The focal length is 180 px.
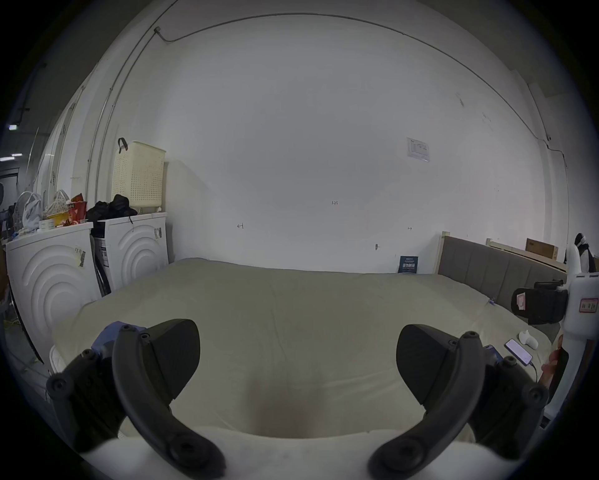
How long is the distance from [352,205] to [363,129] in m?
0.577

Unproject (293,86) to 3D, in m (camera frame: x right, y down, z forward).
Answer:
(-0.049, -1.175, 1.010)

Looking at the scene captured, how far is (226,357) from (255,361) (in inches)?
3.10

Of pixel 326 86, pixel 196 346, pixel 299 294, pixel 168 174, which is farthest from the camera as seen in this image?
pixel 168 174

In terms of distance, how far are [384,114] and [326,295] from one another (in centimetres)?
135.4

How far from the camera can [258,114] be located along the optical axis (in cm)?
105.9

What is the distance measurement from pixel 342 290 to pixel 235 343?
0.594m

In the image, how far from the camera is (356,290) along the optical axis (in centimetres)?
88.5

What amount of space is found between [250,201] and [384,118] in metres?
1.191

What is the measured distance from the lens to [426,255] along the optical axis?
120.5cm

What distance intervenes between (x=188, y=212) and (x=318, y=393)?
138.9cm

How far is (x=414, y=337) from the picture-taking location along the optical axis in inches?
2.63

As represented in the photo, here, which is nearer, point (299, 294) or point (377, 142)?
point (299, 294)

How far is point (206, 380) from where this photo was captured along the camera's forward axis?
0.292 metres

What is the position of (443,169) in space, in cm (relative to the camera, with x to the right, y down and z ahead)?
(120.8, -59.8, 108.4)

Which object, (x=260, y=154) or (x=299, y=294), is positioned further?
(x=260, y=154)

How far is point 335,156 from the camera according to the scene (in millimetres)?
1107

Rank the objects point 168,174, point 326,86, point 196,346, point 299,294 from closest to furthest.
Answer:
point 196,346, point 299,294, point 326,86, point 168,174

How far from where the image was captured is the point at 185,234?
121.4cm

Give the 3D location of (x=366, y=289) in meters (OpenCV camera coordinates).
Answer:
(0.358, 0.264, 0.893)

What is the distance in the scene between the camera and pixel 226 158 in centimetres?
111.9

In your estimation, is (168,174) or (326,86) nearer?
(326,86)

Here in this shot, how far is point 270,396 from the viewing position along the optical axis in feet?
0.940
